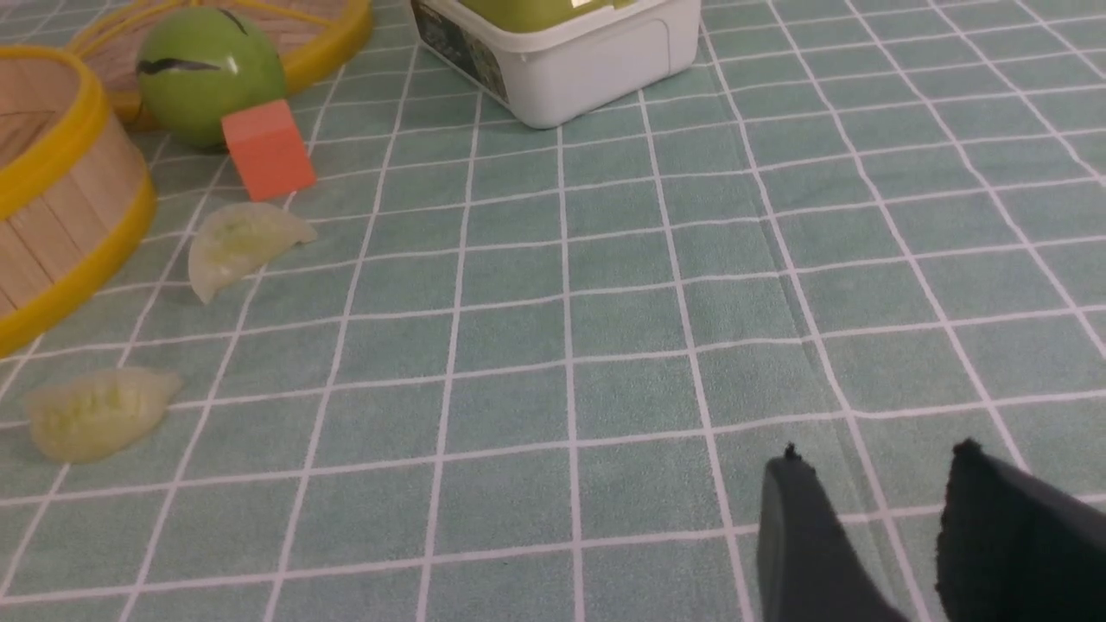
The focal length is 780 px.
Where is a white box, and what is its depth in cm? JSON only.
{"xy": [555, 72], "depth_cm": 41.7}
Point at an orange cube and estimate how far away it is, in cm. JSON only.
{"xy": [263, 136], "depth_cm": 40.3}
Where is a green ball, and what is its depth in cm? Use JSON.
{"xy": [209, 70], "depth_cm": 42.5}
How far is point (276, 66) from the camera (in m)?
0.45
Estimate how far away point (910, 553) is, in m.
0.23
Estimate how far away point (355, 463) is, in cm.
28.7
